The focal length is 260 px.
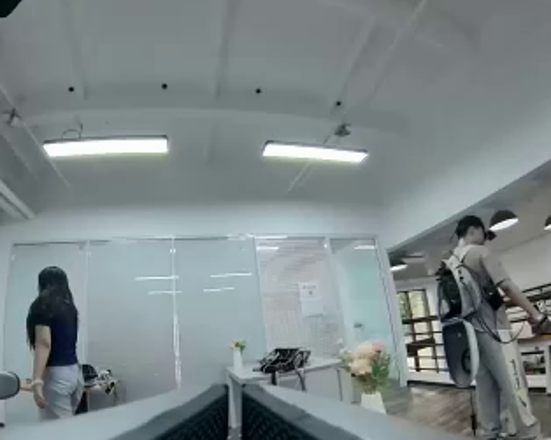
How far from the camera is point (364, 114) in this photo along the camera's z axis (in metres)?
3.717

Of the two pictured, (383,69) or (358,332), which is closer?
(383,69)

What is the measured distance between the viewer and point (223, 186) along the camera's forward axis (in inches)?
151.69

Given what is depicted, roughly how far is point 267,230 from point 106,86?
9.090 feet

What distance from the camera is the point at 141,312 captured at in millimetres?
2729

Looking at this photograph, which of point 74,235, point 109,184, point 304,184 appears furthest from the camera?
point 304,184

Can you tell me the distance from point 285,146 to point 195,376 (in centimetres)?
277.5

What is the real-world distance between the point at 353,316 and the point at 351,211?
68.45 inches

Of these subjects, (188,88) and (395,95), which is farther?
(395,95)

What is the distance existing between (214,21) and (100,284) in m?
3.126

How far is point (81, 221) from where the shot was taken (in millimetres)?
2944

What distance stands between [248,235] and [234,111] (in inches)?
64.20

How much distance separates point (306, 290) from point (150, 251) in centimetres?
217.2

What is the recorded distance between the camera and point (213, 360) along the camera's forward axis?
9.117 ft

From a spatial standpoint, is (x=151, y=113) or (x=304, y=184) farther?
(x=304, y=184)

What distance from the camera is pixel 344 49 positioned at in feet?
9.078

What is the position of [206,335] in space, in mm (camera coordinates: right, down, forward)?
(-818, 1385, 2878)

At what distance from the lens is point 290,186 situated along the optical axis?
155.67 inches

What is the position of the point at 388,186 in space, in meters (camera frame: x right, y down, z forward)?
(1.921, -0.590, 4.423)

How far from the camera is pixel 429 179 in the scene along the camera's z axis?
11.836 ft

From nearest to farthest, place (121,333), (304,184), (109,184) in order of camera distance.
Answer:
(121,333)
(109,184)
(304,184)

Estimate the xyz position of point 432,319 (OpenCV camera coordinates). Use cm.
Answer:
(249.6, 147.7, 368.6)

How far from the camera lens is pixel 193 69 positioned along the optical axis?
2.697 metres
